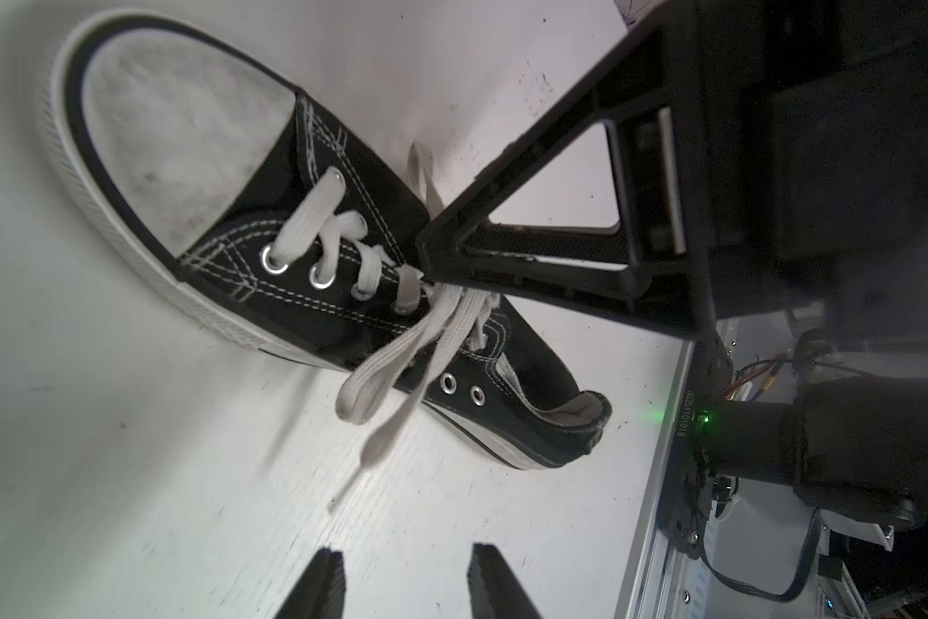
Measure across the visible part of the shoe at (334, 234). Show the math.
Real span ≈ 8.6 cm
Edge pixels: (242, 344), (390, 169)
Apparent span = √((390 − 242)² + (344 − 169)²) = 229 px
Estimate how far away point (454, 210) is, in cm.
12.5
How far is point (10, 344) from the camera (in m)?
0.113
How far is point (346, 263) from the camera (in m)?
0.133
